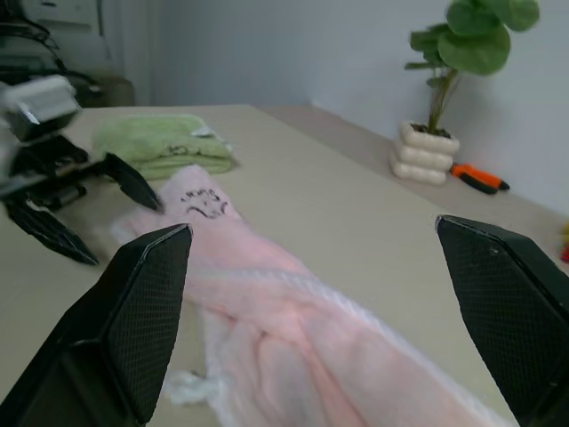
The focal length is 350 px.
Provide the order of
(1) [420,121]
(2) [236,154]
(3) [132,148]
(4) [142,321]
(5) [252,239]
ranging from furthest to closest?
(1) [420,121] → (2) [236,154] → (3) [132,148] → (5) [252,239] → (4) [142,321]

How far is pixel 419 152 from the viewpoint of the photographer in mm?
567

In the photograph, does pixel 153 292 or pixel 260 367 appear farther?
pixel 260 367

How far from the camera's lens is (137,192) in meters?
0.337

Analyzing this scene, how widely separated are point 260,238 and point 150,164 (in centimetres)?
19.2

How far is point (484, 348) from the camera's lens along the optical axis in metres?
0.078

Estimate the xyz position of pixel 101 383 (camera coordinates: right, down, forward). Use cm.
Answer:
(-3.0, 2.9, 5.8)

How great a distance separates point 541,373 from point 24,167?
33.3 cm

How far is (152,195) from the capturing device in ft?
1.090

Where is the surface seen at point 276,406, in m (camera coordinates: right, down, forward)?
(-0.003, 0.117, 0.210)

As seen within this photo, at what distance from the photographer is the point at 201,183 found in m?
0.350

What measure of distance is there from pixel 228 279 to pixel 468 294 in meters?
0.209

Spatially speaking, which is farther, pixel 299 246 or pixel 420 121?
pixel 420 121

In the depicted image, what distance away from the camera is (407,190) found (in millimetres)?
549

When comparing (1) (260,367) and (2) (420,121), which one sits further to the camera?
(2) (420,121)

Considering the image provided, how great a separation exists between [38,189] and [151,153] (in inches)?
6.33

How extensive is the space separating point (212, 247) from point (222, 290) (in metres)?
0.050

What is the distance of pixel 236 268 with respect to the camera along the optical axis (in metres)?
0.292

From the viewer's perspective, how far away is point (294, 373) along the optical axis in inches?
9.05

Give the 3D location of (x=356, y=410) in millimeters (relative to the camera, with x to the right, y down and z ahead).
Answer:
(46, 122, 213)

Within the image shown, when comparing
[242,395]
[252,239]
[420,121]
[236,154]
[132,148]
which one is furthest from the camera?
[420,121]

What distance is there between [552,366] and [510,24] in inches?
20.04

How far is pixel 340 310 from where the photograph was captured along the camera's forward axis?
0.255m
